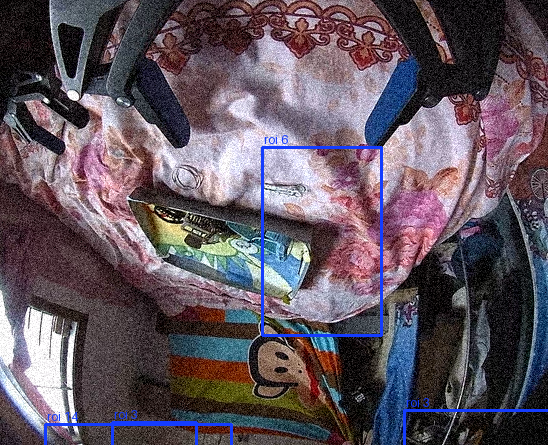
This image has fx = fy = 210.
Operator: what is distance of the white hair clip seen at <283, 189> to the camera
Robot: 0.266 meters or so.
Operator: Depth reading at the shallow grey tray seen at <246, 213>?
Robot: It's about 0.317 meters away.
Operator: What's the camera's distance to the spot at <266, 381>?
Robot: Somewhere near 1.199 meters.
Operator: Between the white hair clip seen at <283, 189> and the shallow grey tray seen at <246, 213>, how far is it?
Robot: Around 0.082 meters.
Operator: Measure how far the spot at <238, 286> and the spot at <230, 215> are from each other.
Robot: ~0.255 meters
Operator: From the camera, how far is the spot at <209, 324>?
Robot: About 1.499 meters from the camera.
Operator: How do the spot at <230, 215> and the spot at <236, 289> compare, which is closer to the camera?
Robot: The nearer one is the spot at <230, 215>.
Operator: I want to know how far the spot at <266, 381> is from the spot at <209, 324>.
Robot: Best guess: 0.671 meters.
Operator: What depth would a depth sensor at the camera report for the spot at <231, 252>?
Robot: Somewhere near 0.432 meters.
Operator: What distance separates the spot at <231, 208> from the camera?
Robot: It's 0.322 meters away.
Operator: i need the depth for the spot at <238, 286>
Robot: 0.486 meters, roughly.
